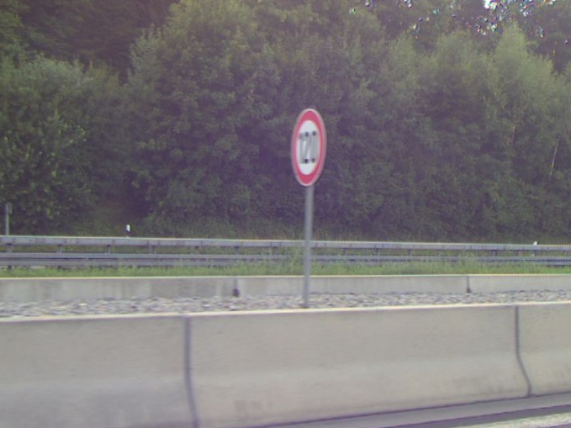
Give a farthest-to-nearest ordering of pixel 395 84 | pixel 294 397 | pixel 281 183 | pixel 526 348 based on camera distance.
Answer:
pixel 395 84 → pixel 281 183 → pixel 526 348 → pixel 294 397

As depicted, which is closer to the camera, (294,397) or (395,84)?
(294,397)

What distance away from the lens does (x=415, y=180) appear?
49651mm

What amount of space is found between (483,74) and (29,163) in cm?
2816

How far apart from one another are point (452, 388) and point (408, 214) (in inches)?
1699

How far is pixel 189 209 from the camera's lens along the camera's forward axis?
140 ft

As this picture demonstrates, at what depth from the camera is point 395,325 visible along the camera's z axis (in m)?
7.40

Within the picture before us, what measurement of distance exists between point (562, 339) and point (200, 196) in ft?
115

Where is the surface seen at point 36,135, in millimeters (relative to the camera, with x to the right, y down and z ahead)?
(-11379, -3428, 38034)

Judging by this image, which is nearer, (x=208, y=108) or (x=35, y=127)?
(x=35, y=127)

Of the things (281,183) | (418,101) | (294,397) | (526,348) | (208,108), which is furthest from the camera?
(418,101)

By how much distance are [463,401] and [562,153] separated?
5634 centimetres

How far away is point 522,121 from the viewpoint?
54.6 meters

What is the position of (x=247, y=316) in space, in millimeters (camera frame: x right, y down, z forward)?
(-302, 795, 6624)

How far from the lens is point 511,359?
8.01 meters

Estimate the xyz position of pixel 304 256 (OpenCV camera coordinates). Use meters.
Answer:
(0.62, 1.27, 25.45)

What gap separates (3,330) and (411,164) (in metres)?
48.3

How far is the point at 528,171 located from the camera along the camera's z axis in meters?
58.4

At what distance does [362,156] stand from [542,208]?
53.3 feet

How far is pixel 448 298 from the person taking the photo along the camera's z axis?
9.32 meters

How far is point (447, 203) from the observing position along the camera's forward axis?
2013 inches

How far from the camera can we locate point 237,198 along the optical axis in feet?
141

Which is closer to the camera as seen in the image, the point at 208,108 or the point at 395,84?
the point at 208,108
